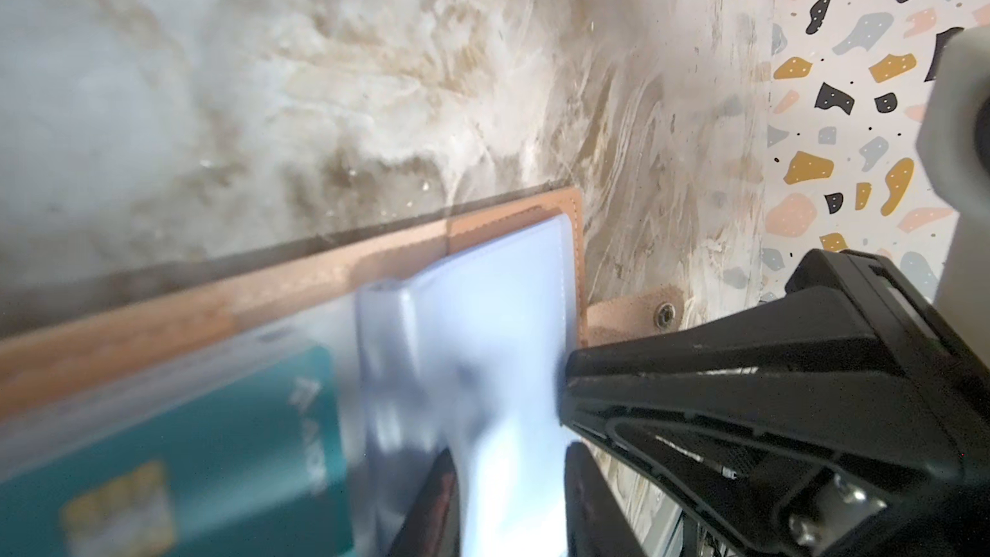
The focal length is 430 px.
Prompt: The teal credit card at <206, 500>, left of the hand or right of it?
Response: left

